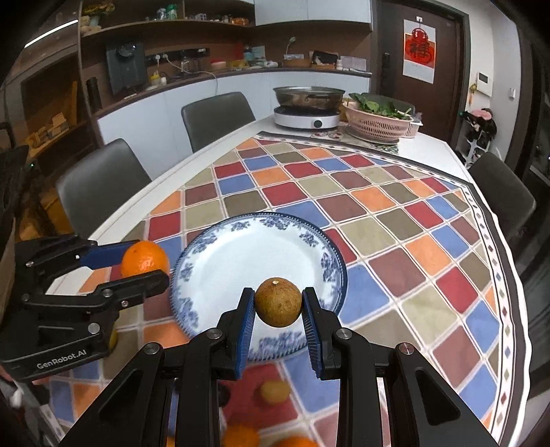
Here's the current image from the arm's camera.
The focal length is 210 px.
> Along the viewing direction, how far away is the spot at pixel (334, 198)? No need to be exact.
~37 centimetres
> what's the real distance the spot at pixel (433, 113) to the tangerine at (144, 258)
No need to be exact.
~245 centimetres
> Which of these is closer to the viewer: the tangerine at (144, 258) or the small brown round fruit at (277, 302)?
the small brown round fruit
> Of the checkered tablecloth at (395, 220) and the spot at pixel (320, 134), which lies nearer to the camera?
the checkered tablecloth at (395, 220)
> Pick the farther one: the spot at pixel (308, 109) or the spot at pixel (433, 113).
the spot at pixel (433, 113)
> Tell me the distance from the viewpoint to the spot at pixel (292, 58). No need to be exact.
~147 centimetres
